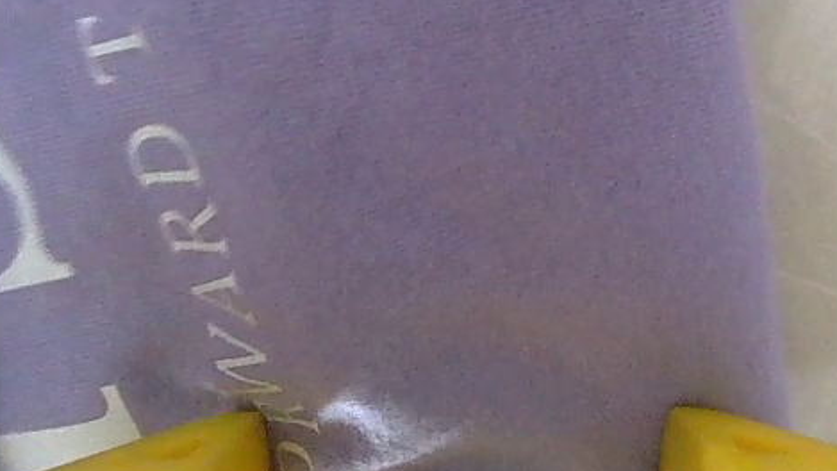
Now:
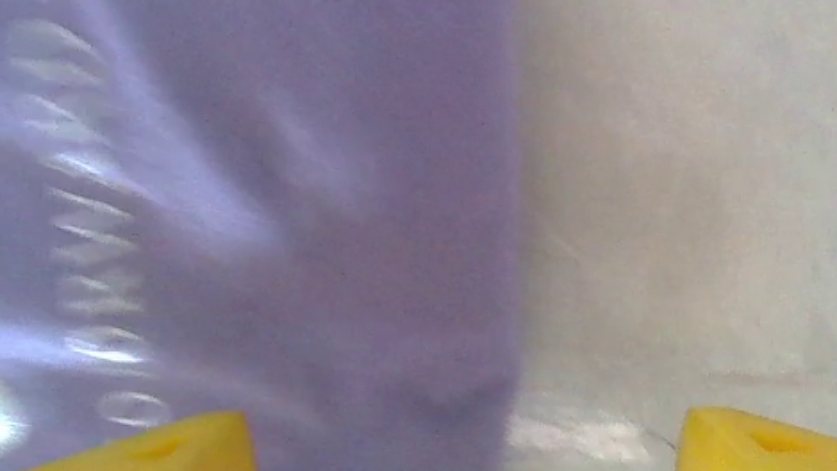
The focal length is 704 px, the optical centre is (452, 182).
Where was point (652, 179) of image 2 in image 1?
[822, 338]
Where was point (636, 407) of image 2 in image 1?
out of view
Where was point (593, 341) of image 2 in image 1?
out of view
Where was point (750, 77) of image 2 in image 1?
out of view
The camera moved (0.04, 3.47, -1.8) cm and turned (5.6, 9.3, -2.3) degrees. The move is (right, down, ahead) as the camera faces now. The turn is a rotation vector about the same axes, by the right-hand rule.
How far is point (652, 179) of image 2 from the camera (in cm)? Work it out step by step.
In image 1: (822, 338)
Lens distortion: small
With the camera's turn undone = (822, 338) rotated by (-5.6, -9.3, 2.3) degrees = (687, 411)
Shift in y = 411 - 179 = 232 px
Pixels from centre = 411 - 182 = 229 px
Depth = (focal length · move down - pixels from centre · move ahead) / shift = (704 · 3.47 - 229 · (-1.8)) / 232 = (2442.88 - (-412.2)) / 232 = 2855.08 / 232 = 12.3 cm
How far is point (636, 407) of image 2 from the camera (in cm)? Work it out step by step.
In image 1: out of view, so can't triangulate
Depth ≈ 13.1 cm
